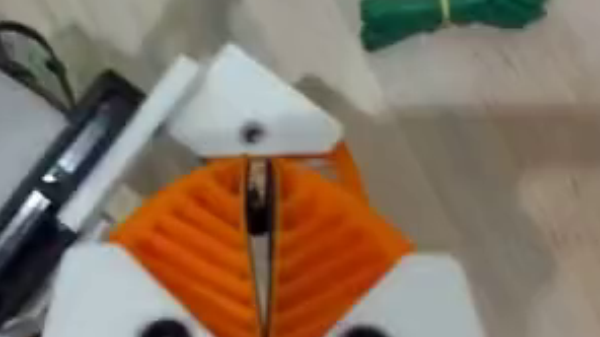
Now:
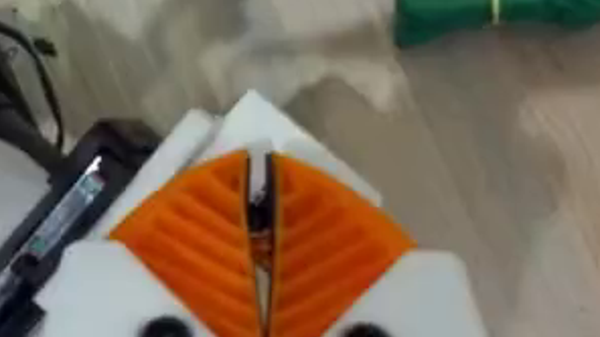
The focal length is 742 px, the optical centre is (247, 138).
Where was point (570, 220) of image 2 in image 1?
[526, 198]
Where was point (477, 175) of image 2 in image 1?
[441, 162]
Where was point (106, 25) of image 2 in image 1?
[107, 44]
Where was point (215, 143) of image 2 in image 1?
[198, 80]
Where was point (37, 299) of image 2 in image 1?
[51, 216]
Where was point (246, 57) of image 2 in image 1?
hidden
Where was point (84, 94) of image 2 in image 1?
hidden
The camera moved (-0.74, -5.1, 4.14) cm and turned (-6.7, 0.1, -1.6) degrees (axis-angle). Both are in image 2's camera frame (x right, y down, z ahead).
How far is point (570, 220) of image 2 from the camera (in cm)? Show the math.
Match in image 1: (526, 198)
Lens distortion: small
Without the rotation = (526, 198) rotated by (6.7, -0.1, 1.6) degrees = (523, 119)
Shift in y = 119 - 220 = -101 px
Pixels from centre = 119 - 138 = -19 px
Depth = (focal length * move down - pixels from centre * move ahead) / shift = (742 * (-5.1) - (-19) * 4.14) / (-101) = (-3784.2 - (-78.66)) / (-101) = -3705.54 / (-101) = 36.7 cm
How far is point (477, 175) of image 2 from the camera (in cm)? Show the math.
Match in image 1: (441, 162)
Lens distortion: small
Without the rotation = (441, 162) rotated by (6.7, -0.1, 1.6) degrees = (441, 81)
Shift in y = 81 - 175 = -94 px
Pixels from centre = 81 - 138 = -57 px
Depth = (focal length * move down - pixels from centre * move ahead) / shift = (742 * (-5.1) - (-57) * 4.14) / (-94) = (-3784.2 - (-235.98)) / (-94) = -3548.22 / (-94) = 37.7 cm
